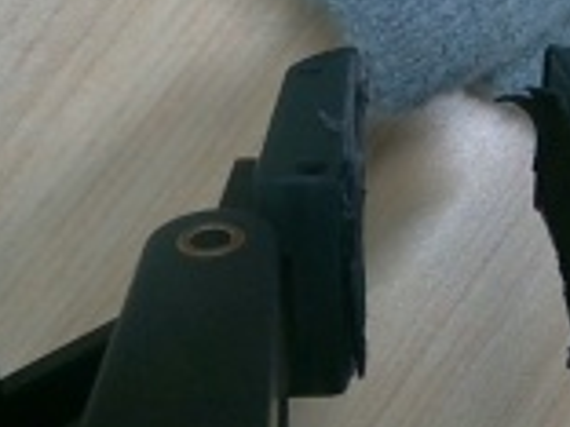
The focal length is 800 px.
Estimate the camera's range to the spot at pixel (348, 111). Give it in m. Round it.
0.09 m
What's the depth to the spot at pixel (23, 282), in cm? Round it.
12 cm
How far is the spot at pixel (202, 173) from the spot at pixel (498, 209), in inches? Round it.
2 in
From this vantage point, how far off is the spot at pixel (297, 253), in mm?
79 mm
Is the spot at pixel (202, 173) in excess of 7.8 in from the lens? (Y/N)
N
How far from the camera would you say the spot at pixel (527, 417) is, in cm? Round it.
13 cm
